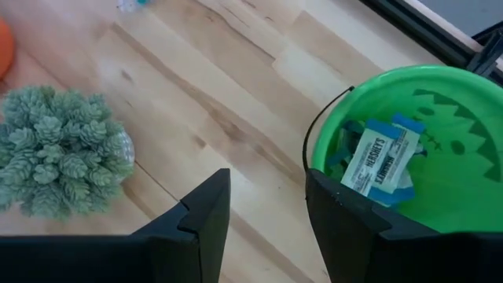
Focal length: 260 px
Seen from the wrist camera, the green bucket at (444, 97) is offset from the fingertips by 15.4 cm right.
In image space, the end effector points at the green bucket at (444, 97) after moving up.
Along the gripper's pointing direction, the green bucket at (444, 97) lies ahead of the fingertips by 12.0 cm.
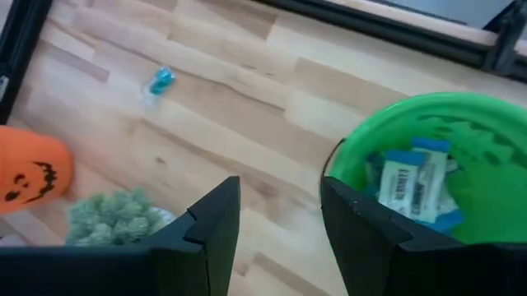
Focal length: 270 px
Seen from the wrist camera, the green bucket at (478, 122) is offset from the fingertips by 15.7 cm right.
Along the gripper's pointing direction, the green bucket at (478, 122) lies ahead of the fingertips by 10.4 cm.
